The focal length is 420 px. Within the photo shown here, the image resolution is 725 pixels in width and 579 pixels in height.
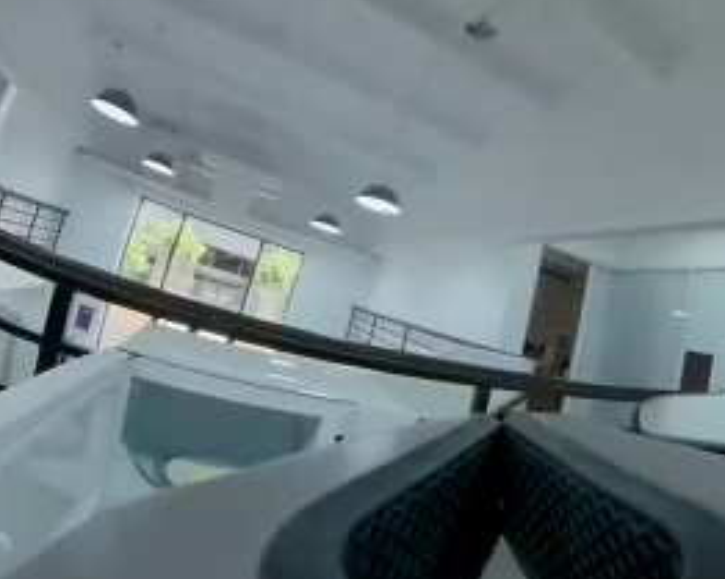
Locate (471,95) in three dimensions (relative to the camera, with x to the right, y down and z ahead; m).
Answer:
(1.173, -2.231, 4.371)

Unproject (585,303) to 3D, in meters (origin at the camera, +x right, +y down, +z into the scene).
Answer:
(2.856, 0.271, 4.988)

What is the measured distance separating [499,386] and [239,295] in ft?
20.726

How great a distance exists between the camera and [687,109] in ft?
8.173

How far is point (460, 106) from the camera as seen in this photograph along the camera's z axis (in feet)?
15.325

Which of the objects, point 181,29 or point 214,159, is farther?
point 214,159

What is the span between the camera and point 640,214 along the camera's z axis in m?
2.853

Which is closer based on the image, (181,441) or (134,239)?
(181,441)

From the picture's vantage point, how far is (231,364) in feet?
2.350

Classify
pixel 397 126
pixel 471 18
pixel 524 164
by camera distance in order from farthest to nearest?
pixel 397 126, pixel 524 164, pixel 471 18

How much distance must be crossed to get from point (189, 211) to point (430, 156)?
4.142m

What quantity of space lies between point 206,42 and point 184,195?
2877 millimetres

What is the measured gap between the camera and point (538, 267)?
4.640 metres

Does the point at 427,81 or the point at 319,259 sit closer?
the point at 427,81

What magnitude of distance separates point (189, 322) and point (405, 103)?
4.398 metres

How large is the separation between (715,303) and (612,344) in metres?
1.478

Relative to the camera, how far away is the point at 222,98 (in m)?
6.071

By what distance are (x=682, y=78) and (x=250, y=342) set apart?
3736 mm

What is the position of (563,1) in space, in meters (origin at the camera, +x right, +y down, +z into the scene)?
(1.351, -2.099, 2.329)

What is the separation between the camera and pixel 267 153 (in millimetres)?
7121

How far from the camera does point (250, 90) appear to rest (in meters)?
5.711

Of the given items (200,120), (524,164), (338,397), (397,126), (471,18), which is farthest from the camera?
(200,120)

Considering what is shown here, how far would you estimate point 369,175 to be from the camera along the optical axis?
6.984 metres
